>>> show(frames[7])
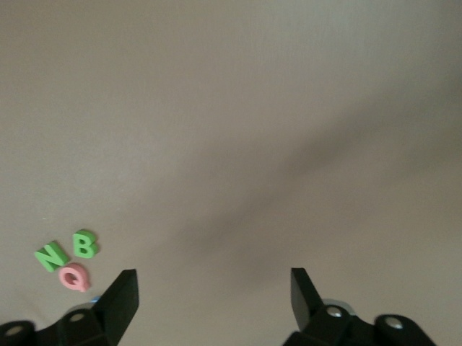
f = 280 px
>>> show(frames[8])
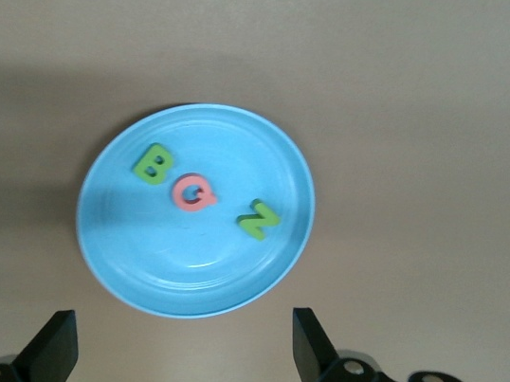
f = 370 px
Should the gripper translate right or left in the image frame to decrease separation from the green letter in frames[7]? Left
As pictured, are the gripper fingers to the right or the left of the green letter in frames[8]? Right
